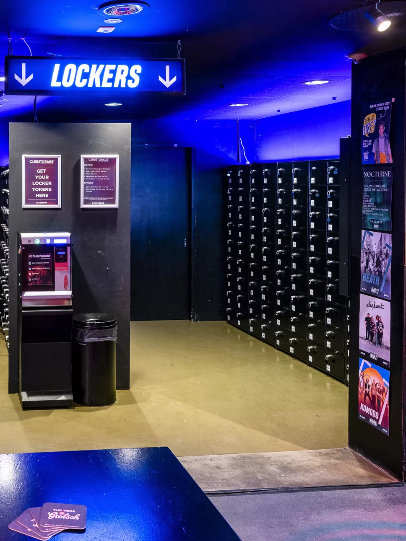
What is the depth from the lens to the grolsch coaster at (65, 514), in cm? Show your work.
Opposite edges: (40, 513), (86, 517)
Physical size across the view ≈ 13.5 cm
Apparent size = √((86 − 40)² + (517 − 513)²) = 46 px
Focal length ≈ 730 px
Distance = focal length × physical size / apparent size = 730 × 13.5 / 46 = 214.2 cm
